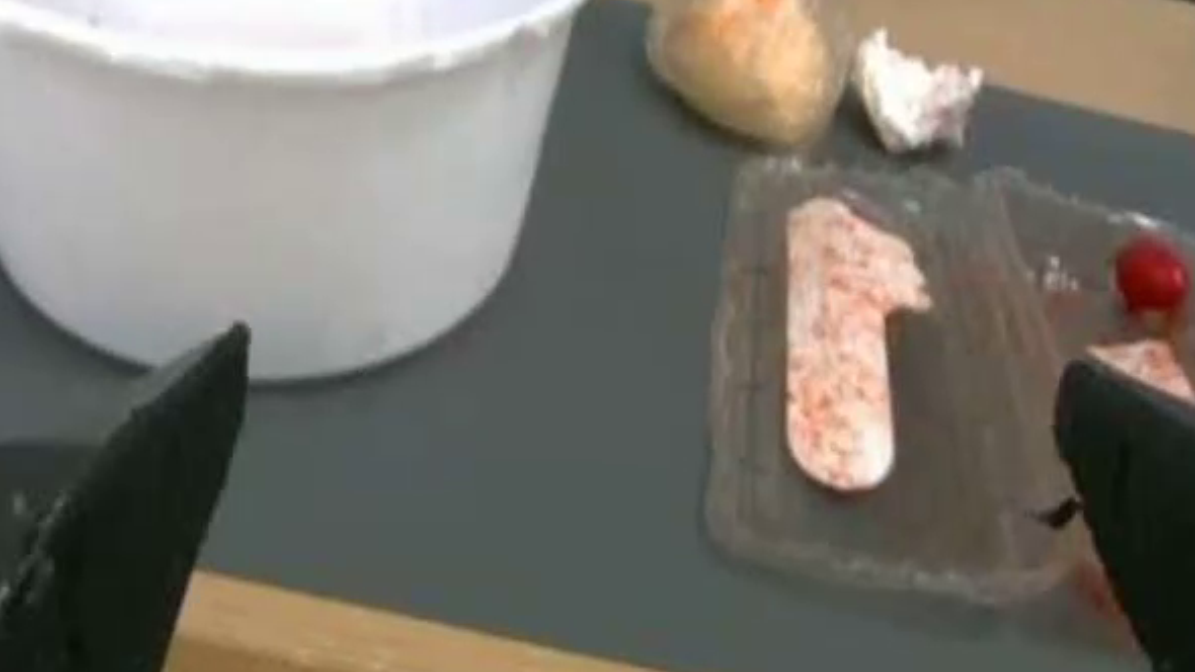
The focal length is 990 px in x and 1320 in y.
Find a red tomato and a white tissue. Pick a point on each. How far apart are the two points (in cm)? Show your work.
Red tomato: pixel (1151, 272), depth ≈ 39.7 cm
White tissue: pixel (920, 100), depth ≈ 48.5 cm
Gap in the image plane ≈ 9.5 cm
Depth gap = 48.5 - 39.7 = 8.8 cm
Straight-line distance = sqrt(gap in the image plane^2 + depth gap^2) = sqrt(9.5^2 + 8.8^2) = 12.9 cm
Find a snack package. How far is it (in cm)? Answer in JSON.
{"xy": [752, 45], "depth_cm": 45.4}
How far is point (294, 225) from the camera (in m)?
0.272
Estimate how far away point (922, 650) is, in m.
0.285
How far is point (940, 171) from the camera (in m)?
0.497
